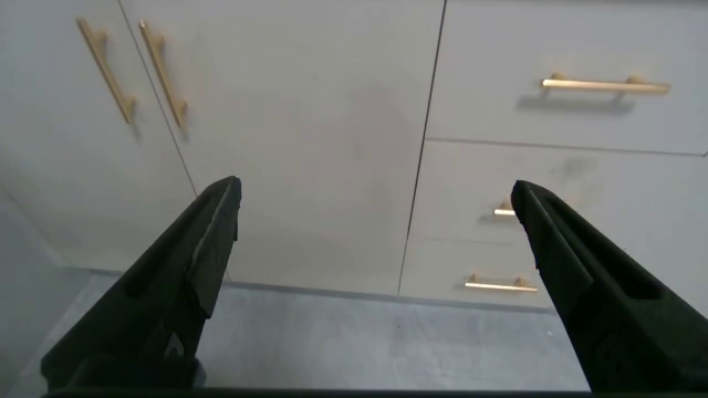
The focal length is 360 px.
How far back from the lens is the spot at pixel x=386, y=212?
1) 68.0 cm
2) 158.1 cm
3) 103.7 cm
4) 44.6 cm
1)
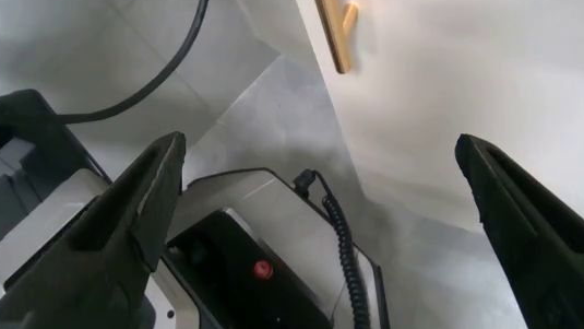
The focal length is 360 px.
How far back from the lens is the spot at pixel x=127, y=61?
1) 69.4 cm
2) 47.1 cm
1)
